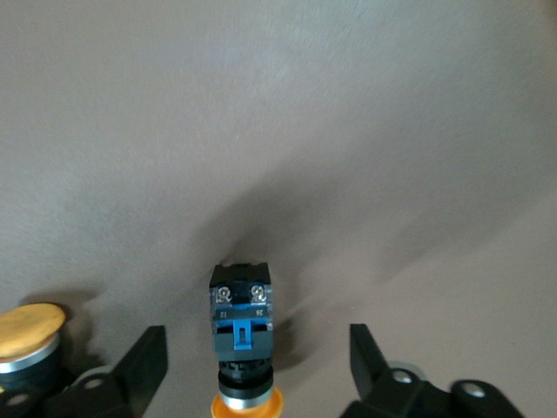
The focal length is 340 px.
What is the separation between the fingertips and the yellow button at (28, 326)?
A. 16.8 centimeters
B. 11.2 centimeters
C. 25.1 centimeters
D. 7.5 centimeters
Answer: B. 11.2 centimeters
